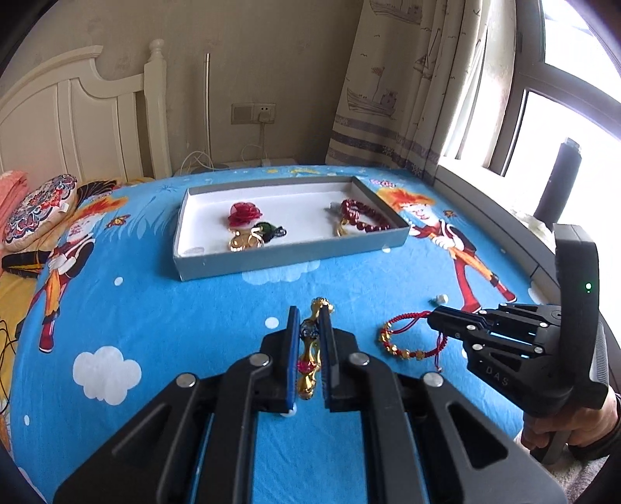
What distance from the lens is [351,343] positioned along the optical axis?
92 millimetres

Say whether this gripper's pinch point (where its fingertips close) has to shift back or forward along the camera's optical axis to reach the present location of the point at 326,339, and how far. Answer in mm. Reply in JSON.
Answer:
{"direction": "back", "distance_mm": 36}

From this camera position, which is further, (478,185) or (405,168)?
(405,168)

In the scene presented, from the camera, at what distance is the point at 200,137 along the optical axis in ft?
2.639

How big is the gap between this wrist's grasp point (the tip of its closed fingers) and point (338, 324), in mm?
97

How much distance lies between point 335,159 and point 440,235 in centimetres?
50.8

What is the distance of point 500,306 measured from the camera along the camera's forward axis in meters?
0.172

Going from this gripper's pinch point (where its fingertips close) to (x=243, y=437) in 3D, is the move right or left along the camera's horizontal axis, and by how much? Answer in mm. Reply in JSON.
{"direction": "left", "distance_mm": 16}

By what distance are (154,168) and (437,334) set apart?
100.8 centimetres

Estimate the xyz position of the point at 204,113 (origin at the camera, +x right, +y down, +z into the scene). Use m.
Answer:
(-0.376, -0.507, 0.686)

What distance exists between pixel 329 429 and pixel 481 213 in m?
0.501

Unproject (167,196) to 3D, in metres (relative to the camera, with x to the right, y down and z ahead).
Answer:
(-0.246, -0.102, 0.352)

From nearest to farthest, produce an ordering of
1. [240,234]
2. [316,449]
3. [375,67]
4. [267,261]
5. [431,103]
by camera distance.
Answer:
1. [316,449]
2. [267,261]
3. [240,234]
4. [431,103]
5. [375,67]

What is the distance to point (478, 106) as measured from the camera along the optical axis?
49.7 cm

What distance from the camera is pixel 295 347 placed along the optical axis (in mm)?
89

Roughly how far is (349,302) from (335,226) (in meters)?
0.131

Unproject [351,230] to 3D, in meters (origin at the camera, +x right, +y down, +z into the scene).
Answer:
(0.059, -0.034, 0.332)

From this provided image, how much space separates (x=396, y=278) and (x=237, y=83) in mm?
902

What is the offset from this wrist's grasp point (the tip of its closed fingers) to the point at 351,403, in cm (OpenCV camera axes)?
(1.4, 1.5, -6.3)

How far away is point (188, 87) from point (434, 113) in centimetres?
84.0

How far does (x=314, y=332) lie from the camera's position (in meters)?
0.124

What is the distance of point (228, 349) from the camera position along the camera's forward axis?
7.32 inches

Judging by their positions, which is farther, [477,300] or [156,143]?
[156,143]

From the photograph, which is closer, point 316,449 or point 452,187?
point 316,449

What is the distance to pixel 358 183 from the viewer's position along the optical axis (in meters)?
0.412

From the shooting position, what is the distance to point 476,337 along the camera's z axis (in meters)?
0.139

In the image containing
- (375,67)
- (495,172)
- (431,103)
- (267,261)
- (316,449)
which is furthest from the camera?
(495,172)
